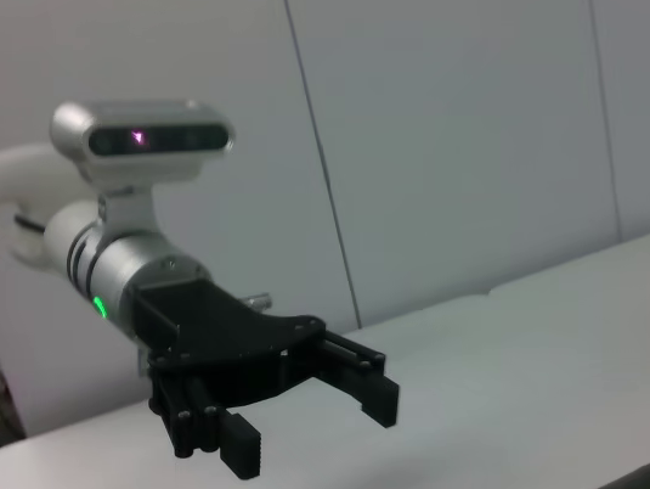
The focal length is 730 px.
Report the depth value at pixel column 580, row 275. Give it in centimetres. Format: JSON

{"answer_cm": 89.8}

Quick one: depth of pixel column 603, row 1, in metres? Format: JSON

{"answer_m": 0.915}

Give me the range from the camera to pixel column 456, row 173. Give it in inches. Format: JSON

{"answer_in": 36.2}

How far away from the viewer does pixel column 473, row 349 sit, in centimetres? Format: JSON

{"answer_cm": 75.7}

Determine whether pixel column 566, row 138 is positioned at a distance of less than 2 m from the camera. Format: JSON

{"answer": true}

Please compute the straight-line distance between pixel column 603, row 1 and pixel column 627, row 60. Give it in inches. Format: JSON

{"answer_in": 3.2}

